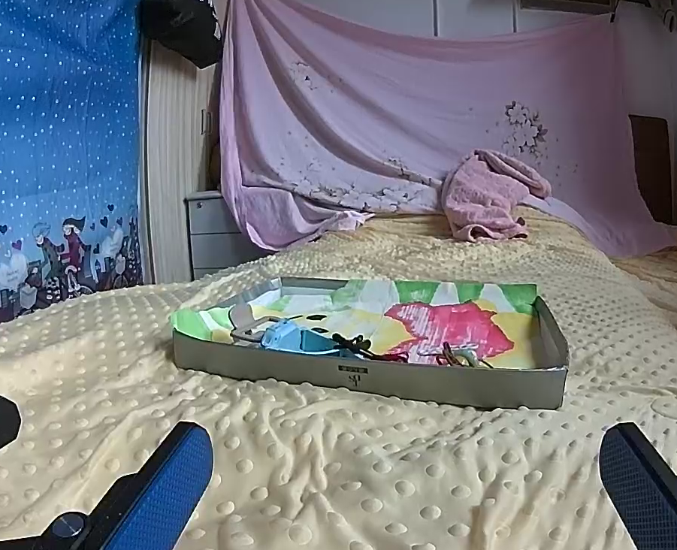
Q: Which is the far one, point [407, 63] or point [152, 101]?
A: point [407, 63]
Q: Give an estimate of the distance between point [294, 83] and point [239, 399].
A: 1.67 m
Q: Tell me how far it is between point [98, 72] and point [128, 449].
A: 1.17 m
